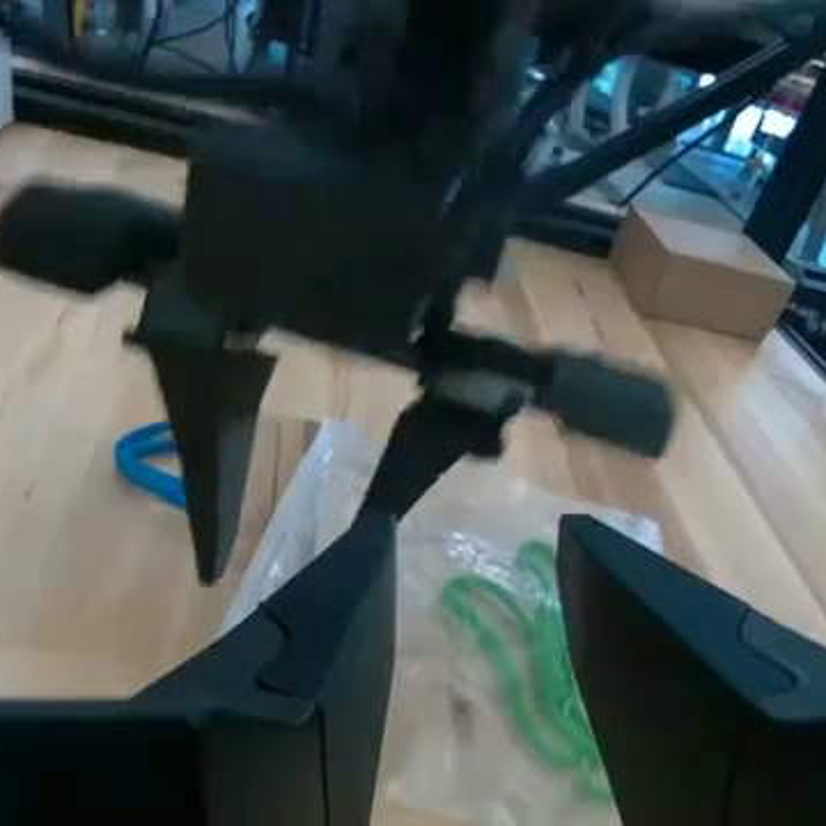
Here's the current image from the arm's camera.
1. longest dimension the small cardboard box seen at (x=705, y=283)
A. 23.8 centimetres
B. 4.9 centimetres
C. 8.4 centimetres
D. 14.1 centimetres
D
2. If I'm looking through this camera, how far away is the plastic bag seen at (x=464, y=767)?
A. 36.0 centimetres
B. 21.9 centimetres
B
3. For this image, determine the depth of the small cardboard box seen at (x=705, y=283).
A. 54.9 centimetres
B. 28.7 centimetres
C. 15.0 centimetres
A
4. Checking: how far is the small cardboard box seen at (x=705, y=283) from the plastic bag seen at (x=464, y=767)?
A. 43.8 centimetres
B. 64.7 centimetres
A
